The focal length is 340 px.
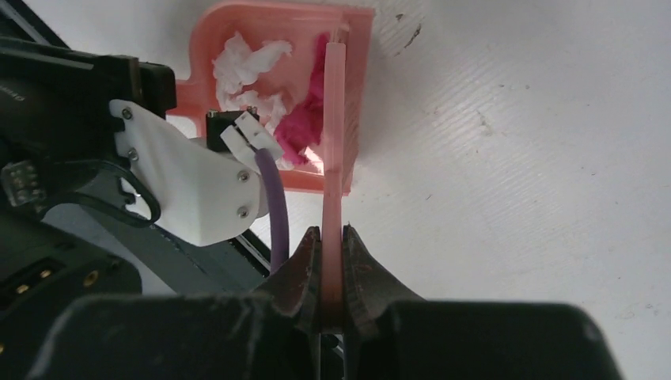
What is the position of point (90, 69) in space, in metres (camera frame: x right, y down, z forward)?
(-0.110, -0.055, 0.151)

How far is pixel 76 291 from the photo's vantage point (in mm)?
86

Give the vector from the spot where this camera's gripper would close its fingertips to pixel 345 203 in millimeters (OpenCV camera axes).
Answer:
(10, -9, 163)

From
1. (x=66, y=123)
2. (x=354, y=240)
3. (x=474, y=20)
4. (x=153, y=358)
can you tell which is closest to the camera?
(x=153, y=358)

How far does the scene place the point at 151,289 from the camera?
44.4 cm

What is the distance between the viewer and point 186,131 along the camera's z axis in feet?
1.027

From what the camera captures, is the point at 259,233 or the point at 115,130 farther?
the point at 259,233

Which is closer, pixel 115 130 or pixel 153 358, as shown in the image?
pixel 153 358

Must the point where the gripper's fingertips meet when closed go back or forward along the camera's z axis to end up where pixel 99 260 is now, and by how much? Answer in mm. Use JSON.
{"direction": "back", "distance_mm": 60}

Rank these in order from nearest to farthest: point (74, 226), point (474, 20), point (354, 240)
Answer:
point (354, 240)
point (474, 20)
point (74, 226)

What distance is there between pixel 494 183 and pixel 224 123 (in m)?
0.216

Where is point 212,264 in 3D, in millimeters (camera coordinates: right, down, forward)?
(-144, 84, 396)

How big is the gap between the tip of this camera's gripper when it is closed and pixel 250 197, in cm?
4.7

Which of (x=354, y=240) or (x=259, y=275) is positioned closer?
(x=354, y=240)

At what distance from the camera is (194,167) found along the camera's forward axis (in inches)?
5.94

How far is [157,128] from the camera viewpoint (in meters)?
0.154

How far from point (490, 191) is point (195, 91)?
24.2 cm

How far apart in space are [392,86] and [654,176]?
19.8cm

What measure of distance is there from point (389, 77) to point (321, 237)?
0.176 metres

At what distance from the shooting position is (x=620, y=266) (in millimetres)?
280

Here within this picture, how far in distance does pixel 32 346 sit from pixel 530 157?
28.7 centimetres

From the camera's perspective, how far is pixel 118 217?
0.603 feet

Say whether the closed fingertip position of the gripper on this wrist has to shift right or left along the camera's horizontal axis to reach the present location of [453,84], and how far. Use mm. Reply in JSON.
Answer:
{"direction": "right", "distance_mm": 85}

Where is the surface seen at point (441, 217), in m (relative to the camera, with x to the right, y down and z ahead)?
(0.091, 0.021, 0.297)

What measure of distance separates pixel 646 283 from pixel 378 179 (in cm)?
23.8

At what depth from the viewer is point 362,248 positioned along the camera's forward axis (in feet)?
0.367

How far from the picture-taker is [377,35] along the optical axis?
0.241 metres
